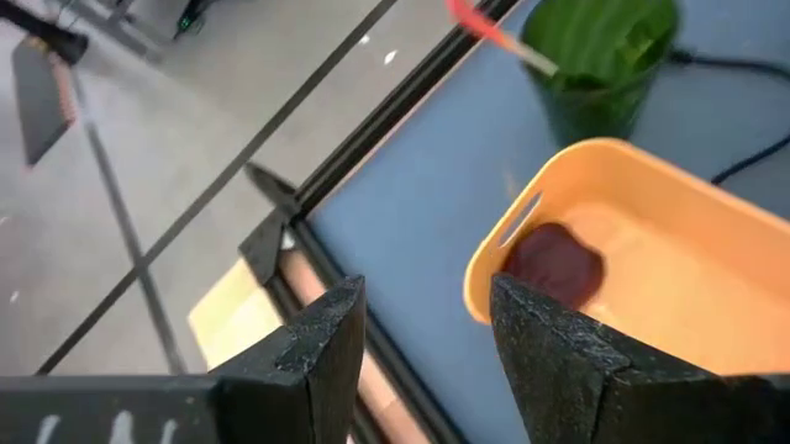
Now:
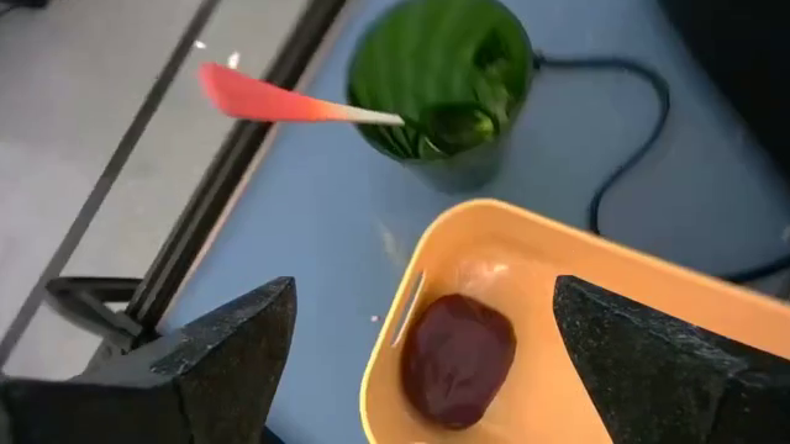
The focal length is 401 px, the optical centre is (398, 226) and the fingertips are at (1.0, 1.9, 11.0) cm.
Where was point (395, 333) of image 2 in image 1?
[504, 241]
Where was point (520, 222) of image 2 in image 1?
[634, 170]
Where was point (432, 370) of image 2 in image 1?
[529, 272]
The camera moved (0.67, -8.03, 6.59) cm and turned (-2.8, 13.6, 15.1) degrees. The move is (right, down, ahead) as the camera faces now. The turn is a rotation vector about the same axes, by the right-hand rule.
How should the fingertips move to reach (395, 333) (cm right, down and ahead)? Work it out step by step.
Same point in image 1: (504, 241)
Lens distortion: small
Without the rotation = (504, 241) rotated by (2.8, -13.6, -15.1) degrees = (405, 206)
Disparity in y = 206 − 333 = -127 px
Pixels from centre = 206 − 226 = -20 px
Depth = (focal length × move down − pixels from centre × move ahead) ÷ disparity = (401 × (-8.03) − (-20) × 6.59) ÷ (-127) = (-3220.03 − (-131.8)) ÷ (-127) = -3088.23 ÷ (-127) = 24.3 cm
Right of the camera = (x − centre x) × depth ÷ focal length = (395 − 398) × 24.3 ÷ 401 = -0.2 cm
Down from the camera = (y − centre y) × depth ÷ focal length = (333 − 226) × 24.3 ÷ 401 = 6.5 cm
Offset = (right, down, depth) − fingertips = (-0.2, 6.5, 24.3) − (1.0, 1.9, 11.0) = (-1.2, 4.6, 13.3) cm
Is that point where the fingertips would close? no
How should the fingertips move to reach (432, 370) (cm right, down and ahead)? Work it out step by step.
Same point in image 1: (529, 272)
Lens distortion: small
Without the rotation = (529, 272) rotated by (2.8, -13.6, -15.1) degrees = (435, 229)
Disparity in y = 229 − 370 = -141 px
Pixels from centre = 229 − 226 = 3 px
Depth = (focal length × move down − pixels from centre × move ahead) ÷ disparity = (401 × (-8.03) − 3 × 6.59) ÷ (-141) = (-3220.03 − 19.77) ÷ (-141) = -3239.8 ÷ (-141) = 23.0 cm
Right of the camera = (x − centre x) × depth ÷ focal length = (432 − 398) × 23.0 ÷ 401 = 2.0 cm
Down from the camera = (y − centre y) × depth ÷ focal length = (370 − 226) × 23.0 ÷ 401 = 8.3 cm
Offset = (right, down, depth) − fingertips = (2.0, 8.3, 23.0) − (1.0, 1.9, 11.0) = (1.0, 6.4, 12.0) cm
Is that point where the fingertips would close? no
